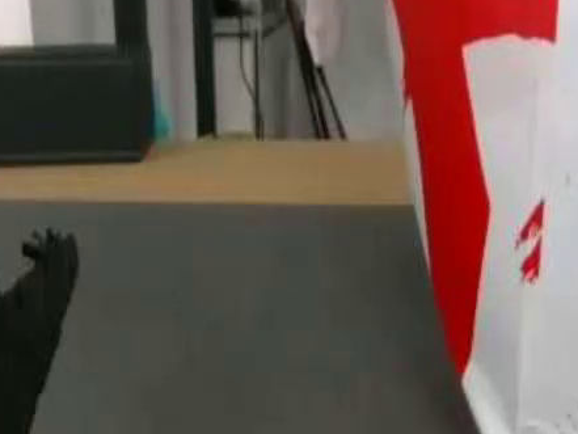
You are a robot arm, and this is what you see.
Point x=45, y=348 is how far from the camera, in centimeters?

11.3 centimeters

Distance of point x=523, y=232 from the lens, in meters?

0.224 meters

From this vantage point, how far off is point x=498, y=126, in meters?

0.223 meters

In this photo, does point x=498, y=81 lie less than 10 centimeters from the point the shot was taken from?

no

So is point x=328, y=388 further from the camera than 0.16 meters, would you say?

yes

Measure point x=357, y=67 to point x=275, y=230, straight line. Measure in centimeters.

252.3 centimeters

